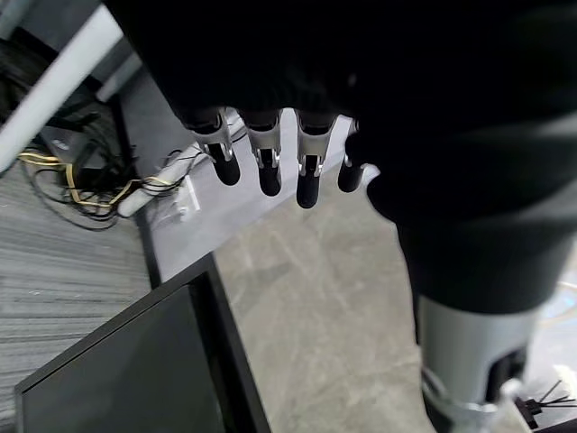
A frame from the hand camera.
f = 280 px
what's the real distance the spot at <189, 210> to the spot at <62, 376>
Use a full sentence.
In the real scene, the spot at <189, 210> and the spot at <62, 376> are separated by 62.6 centimeters, point to point.
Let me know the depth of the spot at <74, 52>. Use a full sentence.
Measured from the camera, the spot at <74, 52> is 61.0 centimeters away.
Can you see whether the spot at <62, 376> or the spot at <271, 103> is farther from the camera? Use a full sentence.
Of the spot at <62, 376> and the spot at <271, 103>, the more distant from the viewpoint is the spot at <62, 376>.
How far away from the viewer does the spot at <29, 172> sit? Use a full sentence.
Judging by eye, the spot at <29, 172> is 77.0 centimeters from the camera.
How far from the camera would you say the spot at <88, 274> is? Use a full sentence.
The camera is separated from the spot at <88, 274> by 76.7 centimeters.
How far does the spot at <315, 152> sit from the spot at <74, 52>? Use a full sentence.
The estimated distance from the spot at <315, 152> to the spot at <74, 52> is 76.2 centimeters.
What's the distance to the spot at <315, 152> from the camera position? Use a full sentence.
The camera sees the spot at <315, 152> at a depth of 14.5 centimeters.
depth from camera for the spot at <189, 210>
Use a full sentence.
Measured from the camera, the spot at <189, 210> is 92.7 centimeters away.
